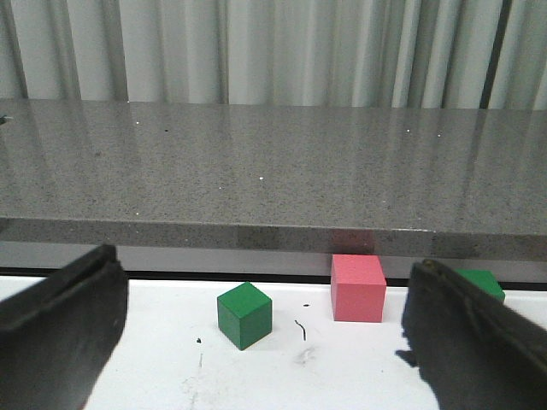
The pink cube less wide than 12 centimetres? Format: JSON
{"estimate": true}
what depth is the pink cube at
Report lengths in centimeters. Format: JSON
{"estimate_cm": 51.1}
